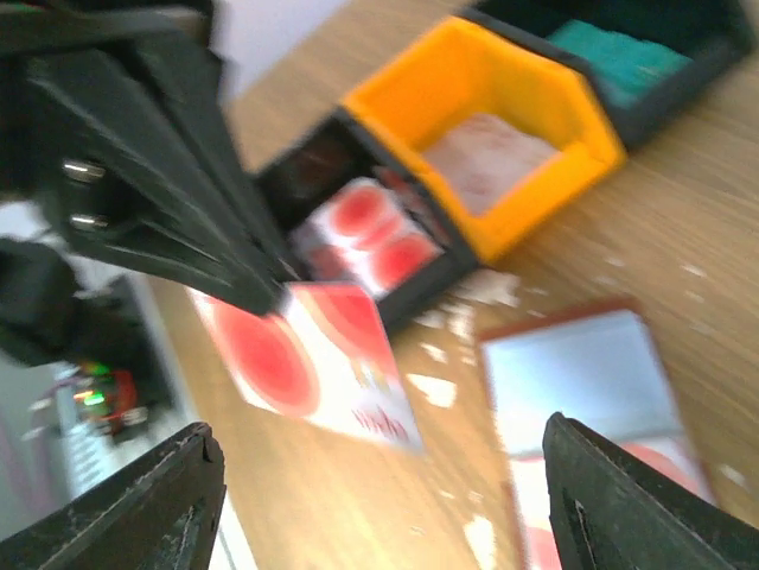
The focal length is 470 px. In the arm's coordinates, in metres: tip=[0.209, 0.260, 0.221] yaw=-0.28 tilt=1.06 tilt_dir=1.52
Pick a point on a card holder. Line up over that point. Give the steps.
Card holder: pixel (593, 404)
Going straight down, the gripper lands at: (523, 525)
Error right in the image ≈ 0.051 m
Error up in the image ≈ 0.061 m
Image right, in the arm's axes = (cos(yaw), sin(yaw)) = (cos(-0.28), sin(-0.28)) = (0.961, -0.276)
Image up, in the arm's axes = (-sin(yaw), cos(yaw)) = (0.276, 0.961)
Move = error right × image right + error up × image up = 0.051 × (0.961, -0.276) + 0.061 × (0.276, 0.961) = (0.066, 0.045) m
Goal = tip + move = (0.209, 0.260) + (0.066, 0.045) = (0.275, 0.305) m
Distance to move = √(0.066² + 0.045²) = 0.080 m
Lined up already (within 0.02 m)? 0.080 ≥ 0.02, so no
